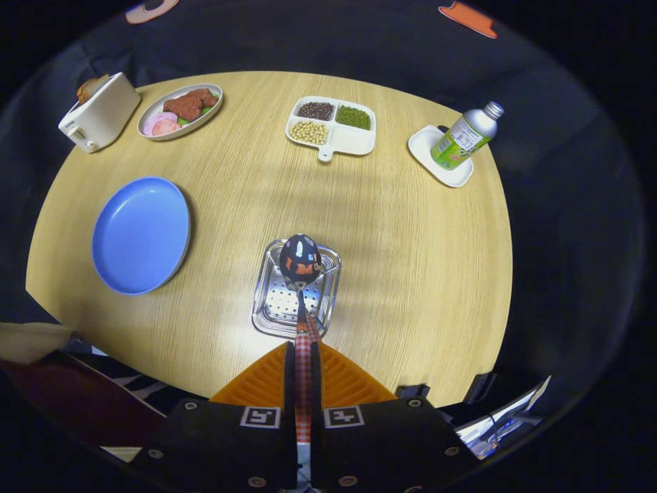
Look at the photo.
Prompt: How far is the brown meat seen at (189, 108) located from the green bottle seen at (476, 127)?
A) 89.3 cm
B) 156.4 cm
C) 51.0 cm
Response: C

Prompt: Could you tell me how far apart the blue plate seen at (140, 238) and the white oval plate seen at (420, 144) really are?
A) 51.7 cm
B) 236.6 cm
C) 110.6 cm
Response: A

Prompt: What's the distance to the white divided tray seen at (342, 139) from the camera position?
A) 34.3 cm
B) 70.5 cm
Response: A

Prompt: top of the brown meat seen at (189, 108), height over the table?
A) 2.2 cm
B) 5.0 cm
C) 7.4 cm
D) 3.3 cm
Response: D

